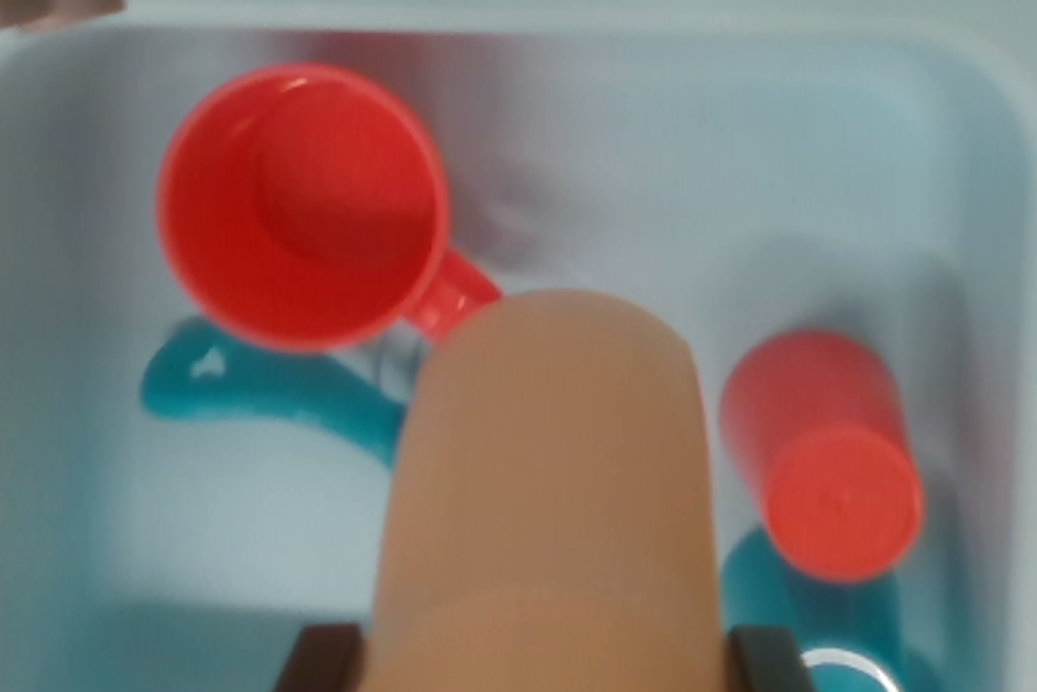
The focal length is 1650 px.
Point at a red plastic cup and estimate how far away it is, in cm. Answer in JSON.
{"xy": [815, 435], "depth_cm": 32.1}
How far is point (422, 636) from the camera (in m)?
0.12
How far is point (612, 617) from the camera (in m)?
0.13
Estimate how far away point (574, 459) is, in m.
0.14
